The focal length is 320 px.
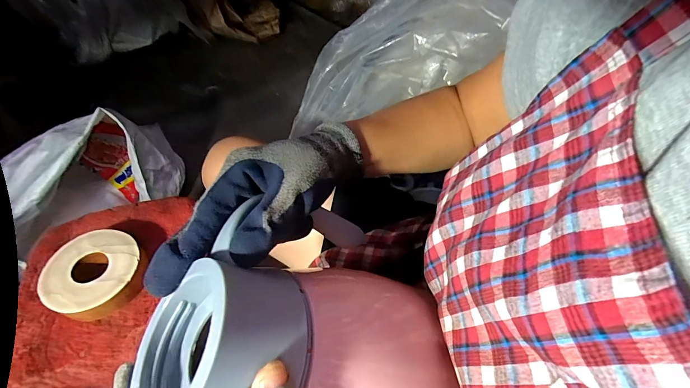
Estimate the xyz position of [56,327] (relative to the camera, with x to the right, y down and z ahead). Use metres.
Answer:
(-0.320, 0.148, 0.359)

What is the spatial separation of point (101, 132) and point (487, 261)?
942 mm

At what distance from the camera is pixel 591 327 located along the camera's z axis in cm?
11.9

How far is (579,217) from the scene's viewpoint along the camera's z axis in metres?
0.137

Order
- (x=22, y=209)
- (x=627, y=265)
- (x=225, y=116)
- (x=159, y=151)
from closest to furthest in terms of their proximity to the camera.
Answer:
(x=627, y=265) < (x=22, y=209) < (x=159, y=151) < (x=225, y=116)

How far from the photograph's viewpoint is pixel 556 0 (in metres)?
0.231

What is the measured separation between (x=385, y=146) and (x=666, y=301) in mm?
222

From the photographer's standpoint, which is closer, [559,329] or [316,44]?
[559,329]

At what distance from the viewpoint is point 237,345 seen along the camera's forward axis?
14.3cm

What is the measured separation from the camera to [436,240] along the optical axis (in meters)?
0.236

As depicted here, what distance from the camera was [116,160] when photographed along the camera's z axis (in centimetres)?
86.5

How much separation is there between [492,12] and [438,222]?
478mm

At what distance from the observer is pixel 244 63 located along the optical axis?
128.8 centimetres

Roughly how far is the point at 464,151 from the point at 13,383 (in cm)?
51.9

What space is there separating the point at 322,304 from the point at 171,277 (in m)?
0.091

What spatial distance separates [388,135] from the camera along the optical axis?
30.0 cm

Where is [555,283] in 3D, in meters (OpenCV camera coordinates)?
(0.088, 0.037, 0.134)

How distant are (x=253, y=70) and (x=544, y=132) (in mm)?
1281

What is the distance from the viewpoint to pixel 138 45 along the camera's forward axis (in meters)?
1.227

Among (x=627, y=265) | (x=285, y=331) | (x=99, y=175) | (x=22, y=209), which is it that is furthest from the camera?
(x=99, y=175)

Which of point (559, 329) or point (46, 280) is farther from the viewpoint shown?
point (46, 280)

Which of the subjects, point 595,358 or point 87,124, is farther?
point 87,124

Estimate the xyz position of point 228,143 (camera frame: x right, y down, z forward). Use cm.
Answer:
(-15.6, -6.7, 43.2)
